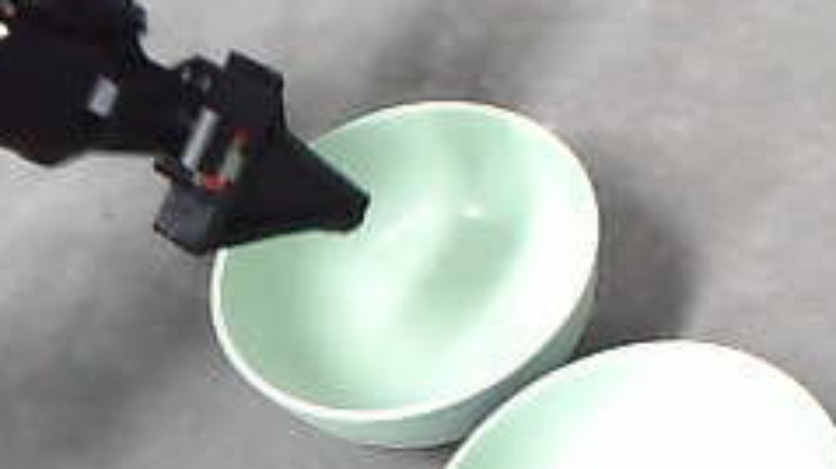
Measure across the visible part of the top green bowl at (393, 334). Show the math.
True size ~ 13.1 cm
Opposite edges: (300, 415), (544, 126)
Size in the image = sqrt((544 - 300)**2 + (415 - 126)**2) = 378 px
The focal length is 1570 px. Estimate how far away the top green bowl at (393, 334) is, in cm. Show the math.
Depth = focal length * true size / size in the image = 1570 * 13.1 / 378 = 54.4 cm
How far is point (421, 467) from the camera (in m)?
0.548
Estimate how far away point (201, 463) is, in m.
0.567
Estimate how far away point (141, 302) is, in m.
0.617
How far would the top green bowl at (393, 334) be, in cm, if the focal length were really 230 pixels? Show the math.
Depth = focal length * true size / size in the image = 230 * 13.1 / 378 = 8.0 cm
